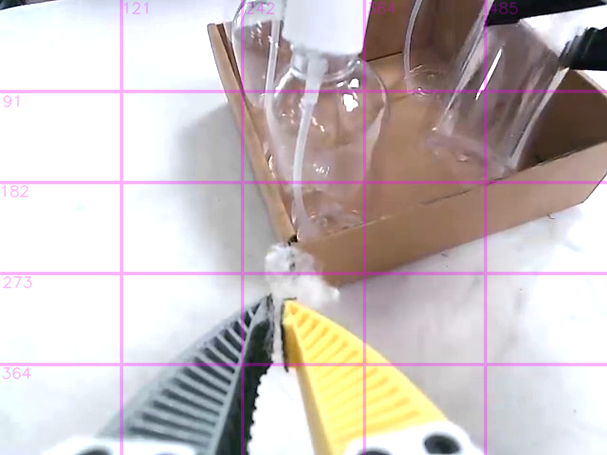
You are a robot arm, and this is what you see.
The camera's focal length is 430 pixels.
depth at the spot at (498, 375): 17.2 cm.
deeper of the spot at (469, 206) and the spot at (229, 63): The spot at (229, 63).
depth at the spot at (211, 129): 27.2 cm.
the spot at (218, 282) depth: 20.6 cm.
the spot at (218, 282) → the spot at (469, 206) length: 11.9 cm.
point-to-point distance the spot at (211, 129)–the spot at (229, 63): 5.1 cm.
